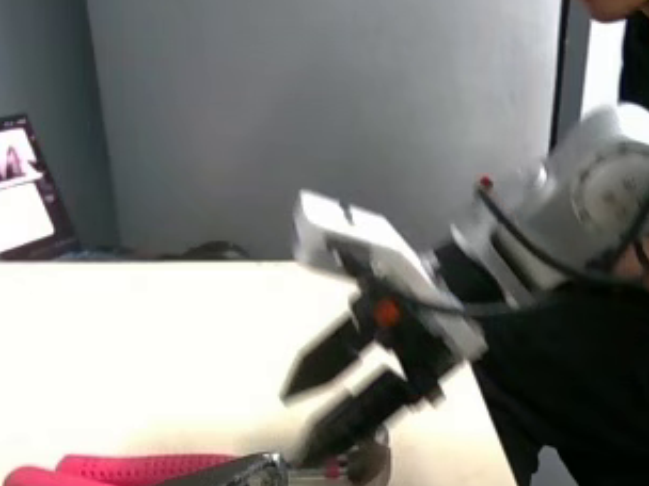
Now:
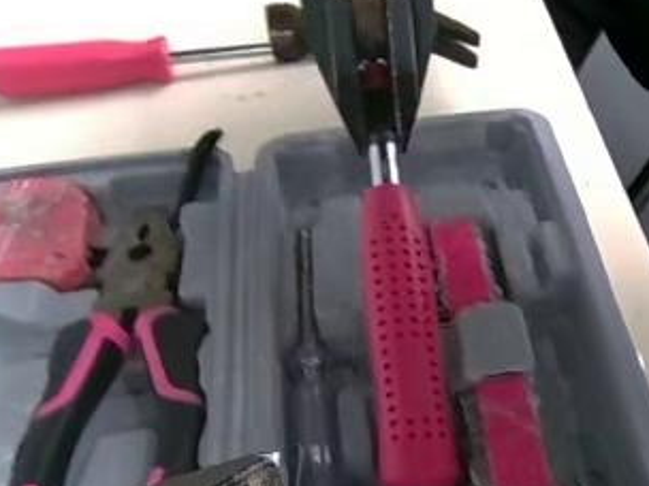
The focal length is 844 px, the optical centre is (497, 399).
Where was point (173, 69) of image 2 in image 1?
out of view
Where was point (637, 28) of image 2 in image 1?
[583, 447]
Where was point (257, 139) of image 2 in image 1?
out of view
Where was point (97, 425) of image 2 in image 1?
out of view
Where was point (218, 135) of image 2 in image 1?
out of view
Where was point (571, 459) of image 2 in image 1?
out of view
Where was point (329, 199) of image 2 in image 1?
out of view
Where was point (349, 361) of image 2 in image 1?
out of view
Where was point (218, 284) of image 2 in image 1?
out of view
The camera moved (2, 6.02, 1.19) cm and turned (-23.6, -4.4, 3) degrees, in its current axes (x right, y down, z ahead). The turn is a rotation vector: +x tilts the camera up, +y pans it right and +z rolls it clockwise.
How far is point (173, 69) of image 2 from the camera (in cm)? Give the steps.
Same point in image 1: out of view, so can't triangulate
Estimated depth ~ 39.4 cm
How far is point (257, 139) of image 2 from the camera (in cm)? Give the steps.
Same point in image 1: out of view, so can't triangulate
Estimated depth ~ 35.4 cm
